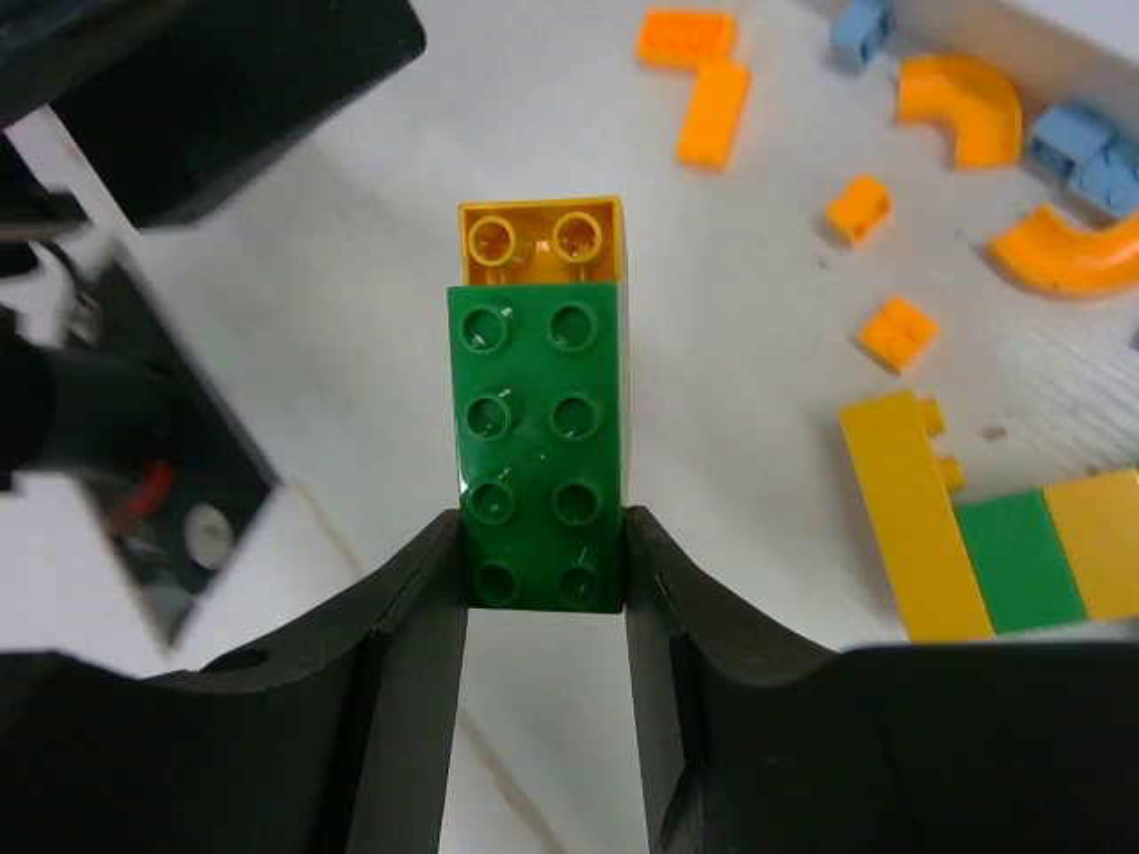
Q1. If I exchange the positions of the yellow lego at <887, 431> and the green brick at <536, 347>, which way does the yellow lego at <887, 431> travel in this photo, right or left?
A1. left

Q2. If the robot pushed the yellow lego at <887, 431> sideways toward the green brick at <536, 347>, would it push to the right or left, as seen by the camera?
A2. left

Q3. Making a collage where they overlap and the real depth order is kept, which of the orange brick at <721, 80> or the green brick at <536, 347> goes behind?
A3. the orange brick

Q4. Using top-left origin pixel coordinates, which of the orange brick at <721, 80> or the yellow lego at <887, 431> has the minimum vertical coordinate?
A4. the orange brick

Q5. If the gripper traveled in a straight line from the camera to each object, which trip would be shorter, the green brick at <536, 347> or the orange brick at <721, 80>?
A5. the green brick

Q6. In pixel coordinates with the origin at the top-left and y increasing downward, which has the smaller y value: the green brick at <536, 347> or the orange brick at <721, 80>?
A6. the orange brick

